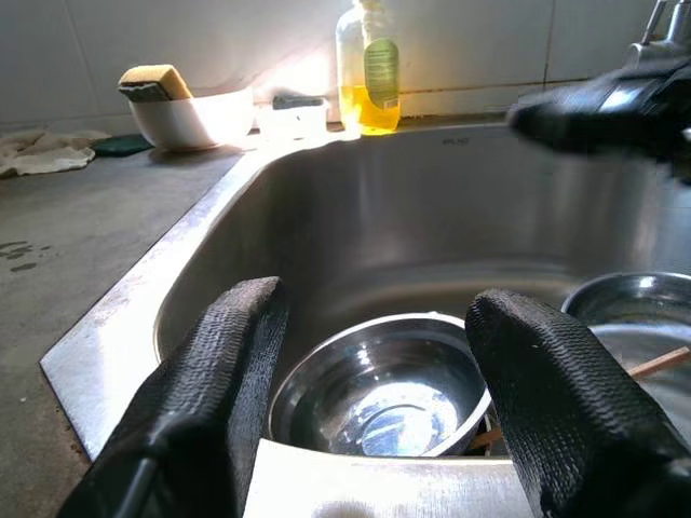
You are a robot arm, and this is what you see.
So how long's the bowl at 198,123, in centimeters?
12.1

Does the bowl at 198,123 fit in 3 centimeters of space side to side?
no

